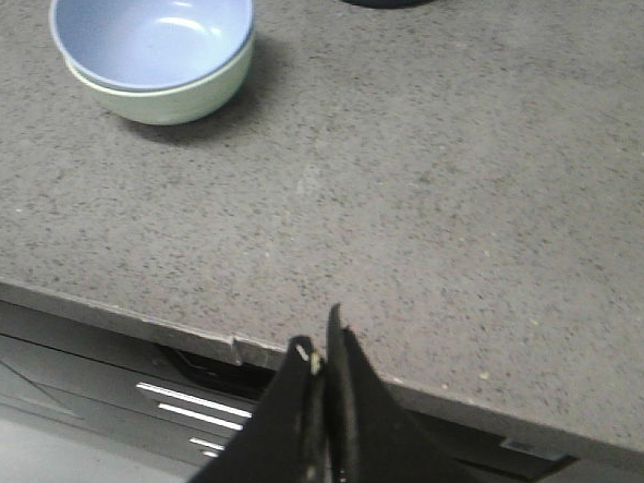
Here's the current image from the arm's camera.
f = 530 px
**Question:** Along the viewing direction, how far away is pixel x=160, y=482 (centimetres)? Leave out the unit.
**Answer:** 102.7

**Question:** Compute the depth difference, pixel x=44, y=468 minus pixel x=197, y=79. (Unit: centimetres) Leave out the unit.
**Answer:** 70.7

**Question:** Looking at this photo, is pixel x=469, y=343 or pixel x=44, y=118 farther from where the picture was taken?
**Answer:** pixel x=44, y=118

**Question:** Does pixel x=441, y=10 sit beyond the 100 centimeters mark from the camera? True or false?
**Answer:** false

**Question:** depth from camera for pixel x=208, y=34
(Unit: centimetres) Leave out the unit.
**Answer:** 42.9

